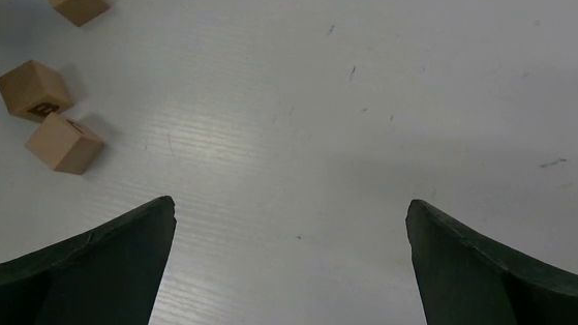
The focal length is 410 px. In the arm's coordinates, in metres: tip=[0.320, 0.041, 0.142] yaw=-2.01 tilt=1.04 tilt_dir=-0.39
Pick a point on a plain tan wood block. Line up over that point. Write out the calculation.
Plain tan wood block: at (34, 92)
Going straight down, the gripper lands at: (314, 215)
Error right in the image ≈ -0.189 m
Error up in the image ≈ 0.081 m
Image right, in the arm's axes = (cos(yaw), sin(yaw)) = (cos(-2.01), sin(-2.01)) = (-0.425, -0.905)
Image up, in the arm's axes = (-sin(yaw), cos(yaw)) = (0.905, -0.425)
Move = error right × image right + error up × image up = -0.189 × (-0.425, -0.905) + 0.081 × (0.905, -0.425) = (0.154, 0.137) m
Target = tip + move = (0.320, 0.041) + (0.154, 0.137) = (0.474, 0.178) m
Length of the move = √(0.154² + 0.137²) = 0.206 m
Lined up to begin with (within 0.02 m)? 0.206 ≥ 0.02, so no
